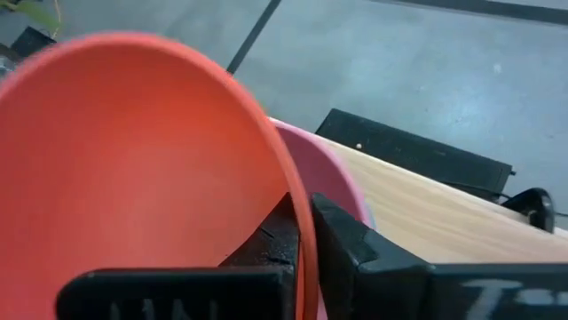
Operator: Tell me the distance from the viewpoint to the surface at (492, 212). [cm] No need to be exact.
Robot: 20
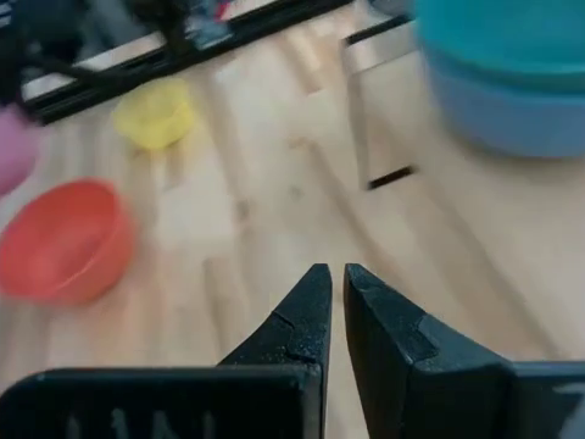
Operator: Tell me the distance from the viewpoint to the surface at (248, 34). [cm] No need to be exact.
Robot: 70
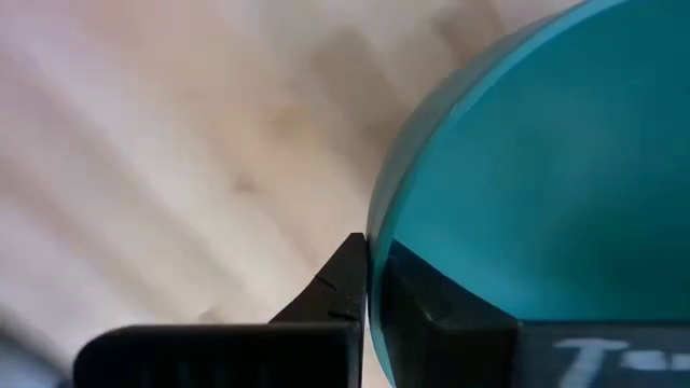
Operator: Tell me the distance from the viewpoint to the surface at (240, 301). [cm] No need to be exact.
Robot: 22
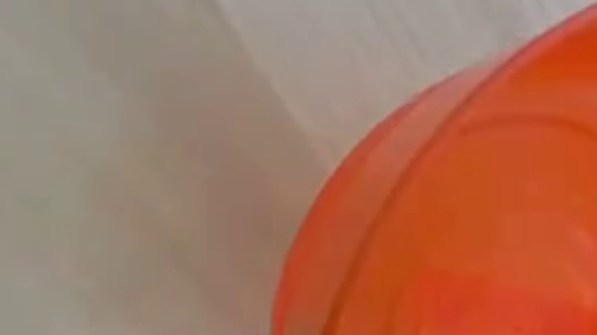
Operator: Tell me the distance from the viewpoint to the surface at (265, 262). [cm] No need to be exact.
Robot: 17
